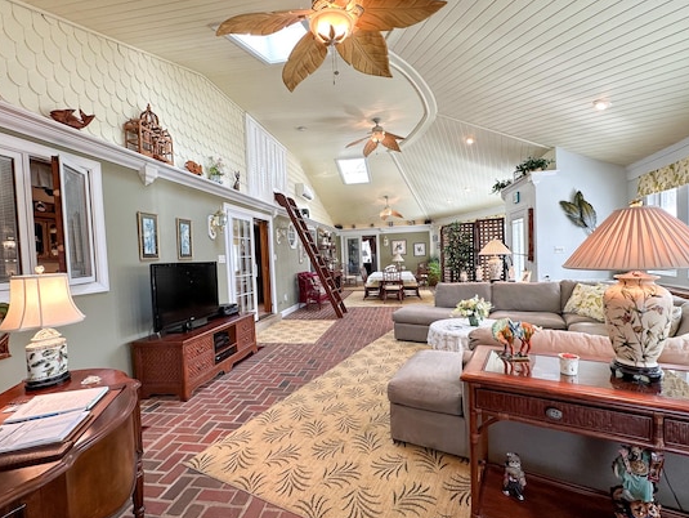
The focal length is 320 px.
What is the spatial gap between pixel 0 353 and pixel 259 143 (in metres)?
5.22

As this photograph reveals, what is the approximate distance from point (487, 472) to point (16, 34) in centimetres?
424

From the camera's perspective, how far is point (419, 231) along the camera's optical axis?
1271cm

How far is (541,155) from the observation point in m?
5.83

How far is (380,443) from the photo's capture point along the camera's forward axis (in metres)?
2.28

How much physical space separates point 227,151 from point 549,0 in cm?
445

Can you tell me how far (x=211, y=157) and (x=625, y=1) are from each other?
4806 mm

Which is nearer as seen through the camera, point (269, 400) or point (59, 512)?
point (59, 512)

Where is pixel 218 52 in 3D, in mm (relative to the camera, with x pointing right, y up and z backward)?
(-1505, 2460, -3875)

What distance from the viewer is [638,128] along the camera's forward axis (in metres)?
4.30

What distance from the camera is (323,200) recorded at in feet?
36.4

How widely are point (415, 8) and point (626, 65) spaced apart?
279cm

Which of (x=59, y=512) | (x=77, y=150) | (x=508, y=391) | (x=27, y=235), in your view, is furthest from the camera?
(x=77, y=150)

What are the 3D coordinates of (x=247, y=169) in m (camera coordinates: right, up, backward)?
(-1.76, 1.62, -5.87)

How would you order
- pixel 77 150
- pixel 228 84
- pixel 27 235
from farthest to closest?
1. pixel 228 84
2. pixel 77 150
3. pixel 27 235

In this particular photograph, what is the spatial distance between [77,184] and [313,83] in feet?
11.4

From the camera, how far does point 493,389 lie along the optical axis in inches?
54.2

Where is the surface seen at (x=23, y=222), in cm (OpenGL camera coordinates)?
(-225, 25, -224)

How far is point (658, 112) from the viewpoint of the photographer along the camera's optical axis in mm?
3867

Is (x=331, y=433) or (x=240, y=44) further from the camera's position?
(x=240, y=44)

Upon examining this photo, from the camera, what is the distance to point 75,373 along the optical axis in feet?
5.90

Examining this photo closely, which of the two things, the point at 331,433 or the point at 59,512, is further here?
the point at 331,433

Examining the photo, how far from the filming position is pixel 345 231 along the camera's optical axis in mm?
12970
